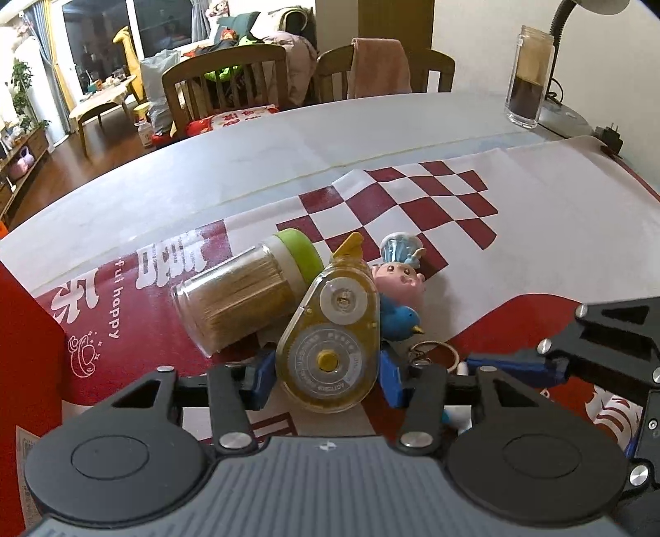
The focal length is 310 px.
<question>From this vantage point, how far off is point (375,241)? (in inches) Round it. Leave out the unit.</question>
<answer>9</answer>
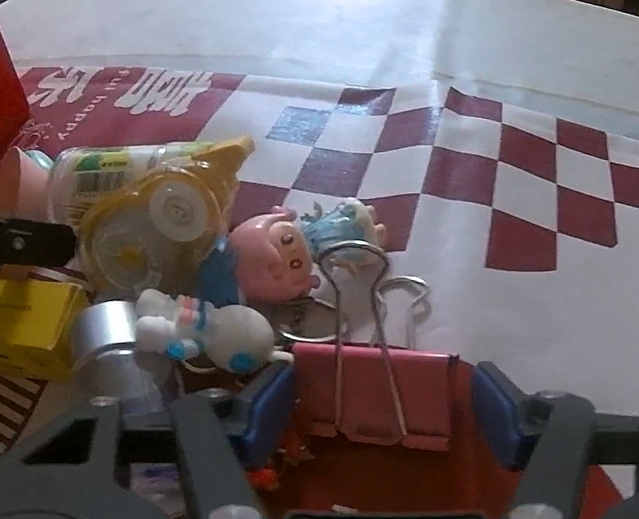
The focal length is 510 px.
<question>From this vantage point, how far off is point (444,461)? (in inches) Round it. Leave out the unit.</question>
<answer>6</answer>
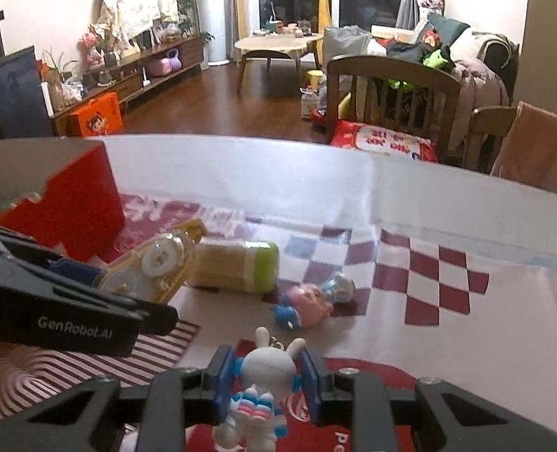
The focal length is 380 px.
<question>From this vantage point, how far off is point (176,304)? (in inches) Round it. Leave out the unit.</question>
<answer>13</answer>
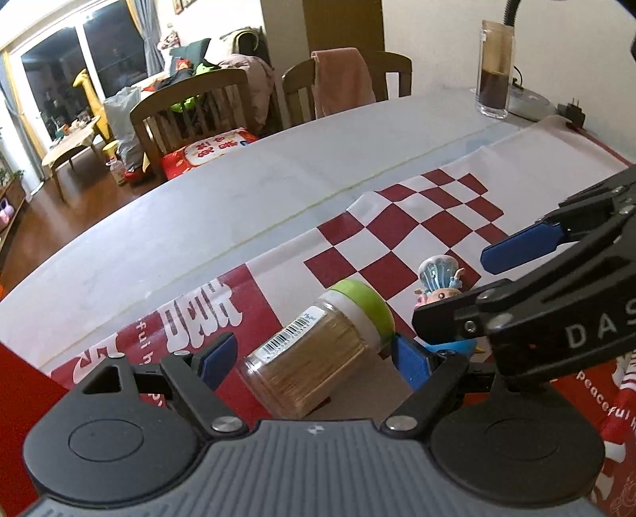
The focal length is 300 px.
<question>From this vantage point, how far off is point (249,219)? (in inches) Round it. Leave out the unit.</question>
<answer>11</answer>
